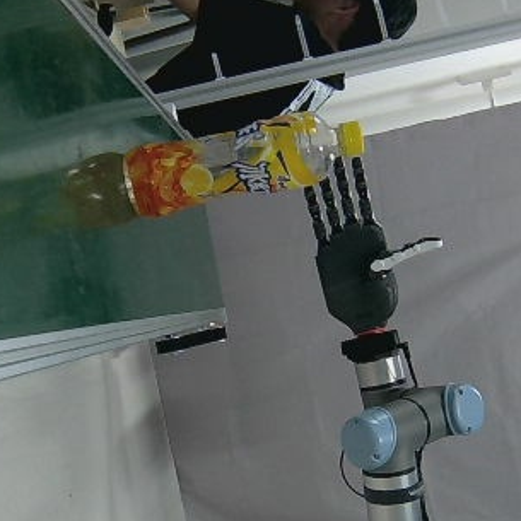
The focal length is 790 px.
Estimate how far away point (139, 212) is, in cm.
73.8
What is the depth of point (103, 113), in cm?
67.2
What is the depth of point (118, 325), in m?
0.602
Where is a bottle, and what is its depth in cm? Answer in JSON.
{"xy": [286, 152], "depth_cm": 75.6}
